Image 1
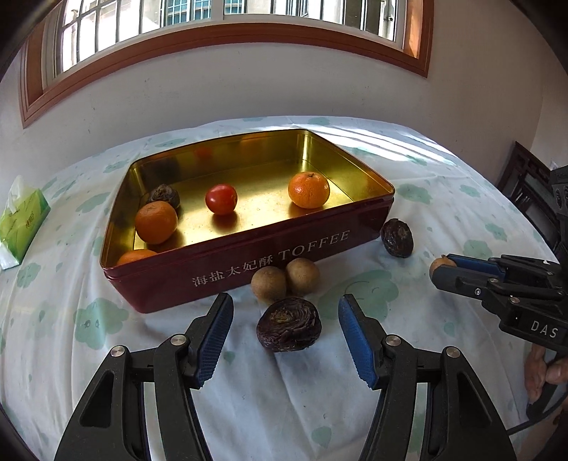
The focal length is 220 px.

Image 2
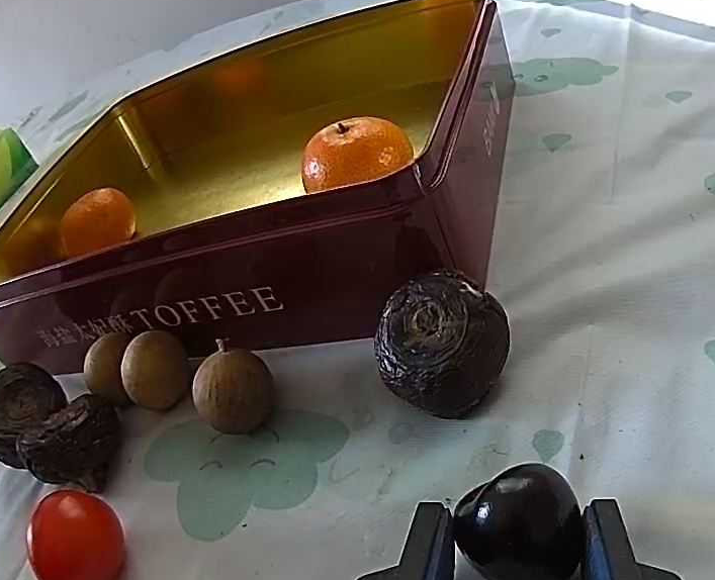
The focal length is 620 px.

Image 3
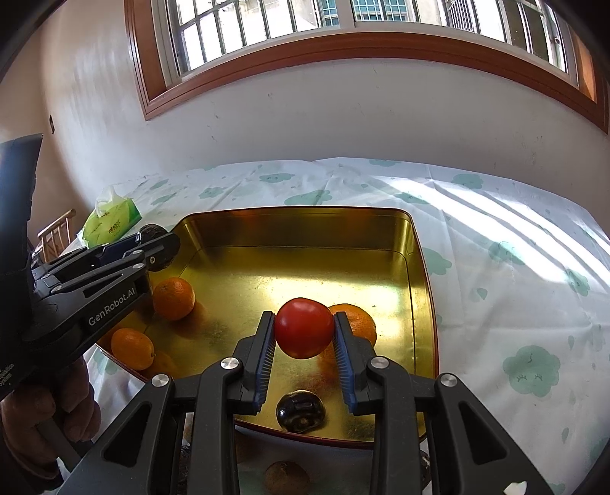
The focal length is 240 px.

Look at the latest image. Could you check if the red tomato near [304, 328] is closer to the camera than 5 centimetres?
no
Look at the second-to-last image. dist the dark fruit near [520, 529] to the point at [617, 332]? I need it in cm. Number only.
7.2
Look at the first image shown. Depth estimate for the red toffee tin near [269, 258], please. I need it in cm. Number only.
14.6
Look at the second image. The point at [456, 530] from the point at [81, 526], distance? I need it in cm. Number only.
10.5
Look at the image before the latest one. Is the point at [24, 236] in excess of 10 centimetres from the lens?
yes
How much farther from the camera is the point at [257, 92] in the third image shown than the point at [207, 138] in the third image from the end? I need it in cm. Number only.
11.6
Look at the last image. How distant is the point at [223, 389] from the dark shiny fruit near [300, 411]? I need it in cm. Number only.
6.4
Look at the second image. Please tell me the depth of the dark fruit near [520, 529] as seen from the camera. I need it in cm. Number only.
10.0
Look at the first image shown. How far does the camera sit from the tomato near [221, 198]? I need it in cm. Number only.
19.7
